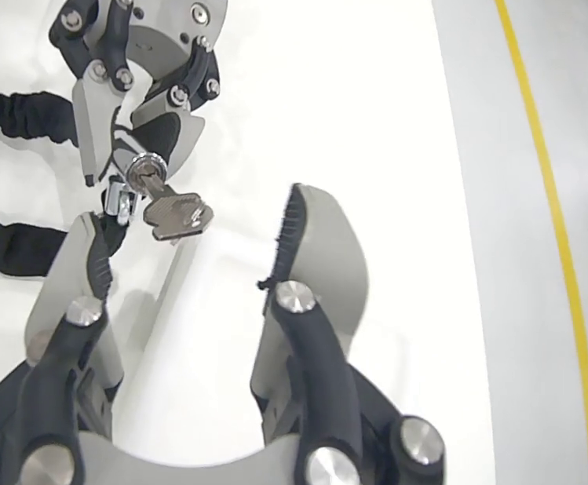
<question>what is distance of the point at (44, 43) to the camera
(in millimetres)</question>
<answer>I'd estimate 246 millimetres.</answer>
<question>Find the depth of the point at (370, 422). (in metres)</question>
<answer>I'd say 0.078 metres.</answer>
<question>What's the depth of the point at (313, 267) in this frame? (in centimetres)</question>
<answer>Looks like 9.1 centimetres.</answer>
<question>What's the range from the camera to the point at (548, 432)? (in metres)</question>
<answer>That's 1.503 metres.</answer>
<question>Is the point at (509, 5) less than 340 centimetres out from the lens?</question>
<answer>yes</answer>
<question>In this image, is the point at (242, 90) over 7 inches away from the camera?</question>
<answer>yes</answer>
